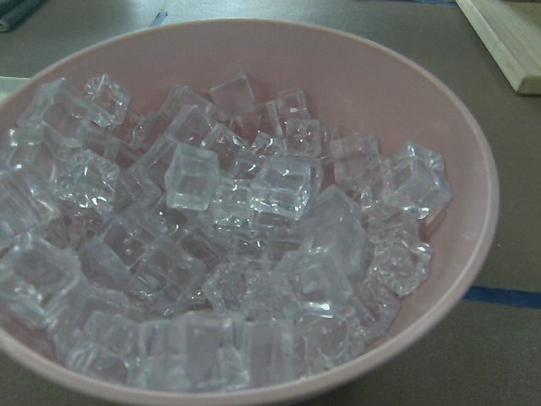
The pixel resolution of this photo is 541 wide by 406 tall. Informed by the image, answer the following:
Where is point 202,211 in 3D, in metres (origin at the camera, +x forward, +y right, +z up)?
(0.193, -0.034, -0.003)

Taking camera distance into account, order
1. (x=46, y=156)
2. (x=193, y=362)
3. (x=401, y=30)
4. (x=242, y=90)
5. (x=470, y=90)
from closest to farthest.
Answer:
(x=193, y=362) < (x=46, y=156) < (x=242, y=90) < (x=470, y=90) < (x=401, y=30)

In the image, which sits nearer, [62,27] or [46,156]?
[46,156]

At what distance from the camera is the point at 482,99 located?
0.34 meters

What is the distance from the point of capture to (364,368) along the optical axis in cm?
10.0

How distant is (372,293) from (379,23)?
1.218 ft

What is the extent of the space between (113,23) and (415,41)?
0.33 m

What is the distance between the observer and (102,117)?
19.4 cm

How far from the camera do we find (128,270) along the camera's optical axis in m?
0.17

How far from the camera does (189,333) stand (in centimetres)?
11.6

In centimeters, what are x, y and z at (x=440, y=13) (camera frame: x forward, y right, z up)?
(45.0, 19.5, 22.0)

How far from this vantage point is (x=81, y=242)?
0.17 metres

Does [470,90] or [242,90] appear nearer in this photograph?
[242,90]

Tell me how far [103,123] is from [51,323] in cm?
10.6

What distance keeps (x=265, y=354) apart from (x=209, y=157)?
108 mm

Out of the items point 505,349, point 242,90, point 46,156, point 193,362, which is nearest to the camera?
point 193,362

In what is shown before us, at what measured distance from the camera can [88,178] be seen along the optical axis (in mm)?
175

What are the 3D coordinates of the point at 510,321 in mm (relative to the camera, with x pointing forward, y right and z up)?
(205, 125, -61)

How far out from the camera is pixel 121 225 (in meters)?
0.18

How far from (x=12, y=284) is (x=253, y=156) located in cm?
13.0

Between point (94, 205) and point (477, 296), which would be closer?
point (94, 205)

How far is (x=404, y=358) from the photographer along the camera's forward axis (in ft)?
0.63

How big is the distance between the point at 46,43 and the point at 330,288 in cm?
41.1
